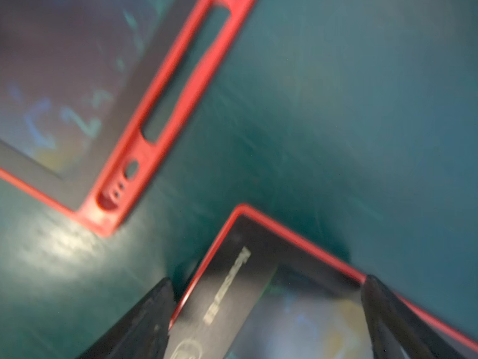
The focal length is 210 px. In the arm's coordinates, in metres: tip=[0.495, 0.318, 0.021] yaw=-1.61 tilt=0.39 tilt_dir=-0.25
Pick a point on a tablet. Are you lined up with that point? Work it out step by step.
Tablet: pixel (223, 289)
Where the gripper would land: (265, 292)
Gap right in the picture ≈ -0.018 m
Gap up in the picture ≈ 0.003 m
Picture right, in the arm's axes = (cos(yaw), sin(yaw)) = (cos(-1.61), sin(-1.61)) = (-0.039, -0.999)
Picture up, in the arm's axes = (-sin(yaw), cos(yaw)) = (0.999, -0.039)
Move = gap right × picture right + gap up × picture up = -0.018 × (-0.039, -0.999) + 0.003 × (0.999, -0.039) = (0.004, 0.018) m
Target = tip + move = (0.495, 0.318) + (0.004, 0.018) = (0.499, 0.336) m
Distance to move = √(0.004² + 0.018²) = 0.018 m
Lined up (within 0.02 m)? 0.018 < 0.02, so yes
